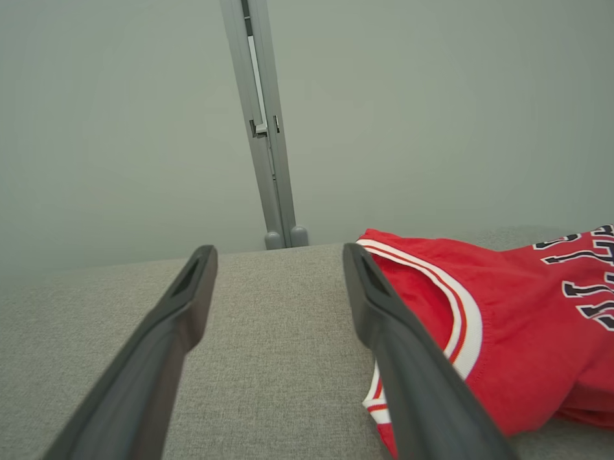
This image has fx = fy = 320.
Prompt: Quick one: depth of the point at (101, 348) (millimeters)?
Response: 288 millimeters

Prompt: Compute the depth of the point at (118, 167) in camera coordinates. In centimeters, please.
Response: 61.0 centimeters

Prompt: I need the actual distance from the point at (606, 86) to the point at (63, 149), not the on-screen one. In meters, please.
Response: 0.995 meters

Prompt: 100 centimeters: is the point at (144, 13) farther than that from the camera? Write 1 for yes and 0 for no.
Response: 0

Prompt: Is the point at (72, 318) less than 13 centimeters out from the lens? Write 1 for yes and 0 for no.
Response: 0

